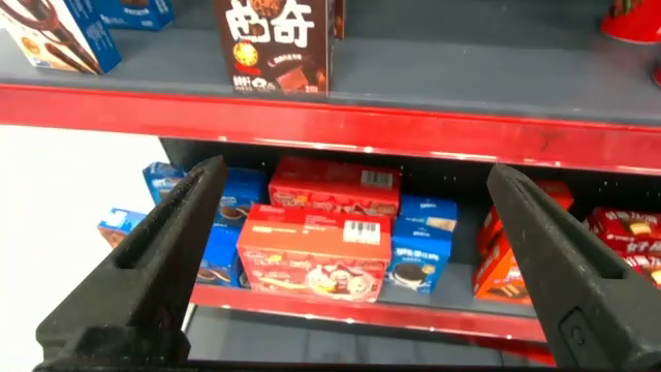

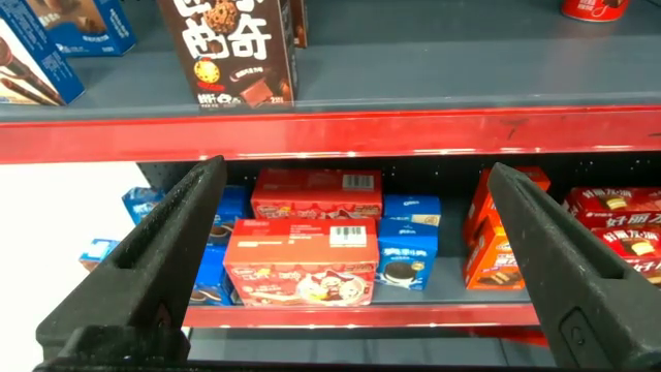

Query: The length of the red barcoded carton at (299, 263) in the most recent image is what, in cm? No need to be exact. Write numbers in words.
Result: twenty-three centimetres
